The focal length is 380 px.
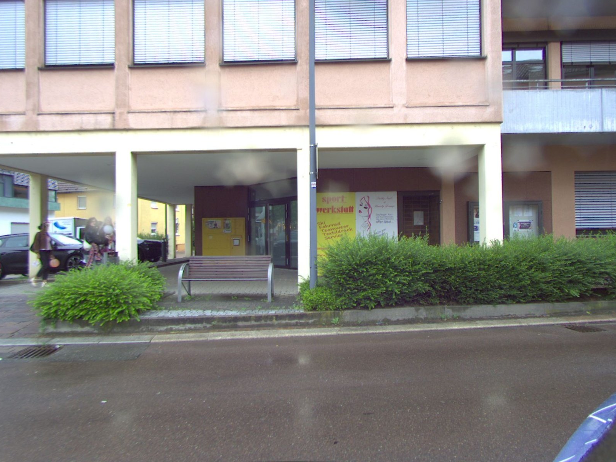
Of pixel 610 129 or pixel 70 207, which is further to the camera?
pixel 70 207

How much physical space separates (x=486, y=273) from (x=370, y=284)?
6.98ft

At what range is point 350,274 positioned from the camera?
21.5 ft

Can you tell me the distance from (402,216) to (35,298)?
873cm

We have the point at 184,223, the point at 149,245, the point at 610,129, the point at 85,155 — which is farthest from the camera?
the point at 184,223

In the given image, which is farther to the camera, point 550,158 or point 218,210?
point 218,210

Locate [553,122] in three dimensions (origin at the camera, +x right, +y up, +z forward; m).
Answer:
(5.88, 2.51, 9.35)

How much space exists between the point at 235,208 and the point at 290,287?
6138mm

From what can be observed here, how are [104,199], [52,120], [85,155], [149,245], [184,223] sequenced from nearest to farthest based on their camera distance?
[52,120]
[85,155]
[149,245]
[184,223]
[104,199]

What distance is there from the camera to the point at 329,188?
1089 centimetres

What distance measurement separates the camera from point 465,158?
10.8 m

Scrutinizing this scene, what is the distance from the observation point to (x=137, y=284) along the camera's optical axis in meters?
6.17

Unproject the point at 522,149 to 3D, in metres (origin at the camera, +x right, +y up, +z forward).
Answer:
(5.96, 2.19, 10.85)

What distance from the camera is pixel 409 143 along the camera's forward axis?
8221 mm

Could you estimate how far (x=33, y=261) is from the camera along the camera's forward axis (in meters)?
9.40

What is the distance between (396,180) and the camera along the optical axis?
10863mm

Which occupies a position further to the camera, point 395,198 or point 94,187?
point 94,187

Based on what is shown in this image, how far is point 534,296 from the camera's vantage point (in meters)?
7.21

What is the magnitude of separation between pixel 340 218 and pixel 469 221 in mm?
3607

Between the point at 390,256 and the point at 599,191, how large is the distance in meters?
8.25

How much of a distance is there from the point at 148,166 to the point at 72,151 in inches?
87.2

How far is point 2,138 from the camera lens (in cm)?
818

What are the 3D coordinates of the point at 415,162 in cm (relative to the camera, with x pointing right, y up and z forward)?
(295, 182, 1061)
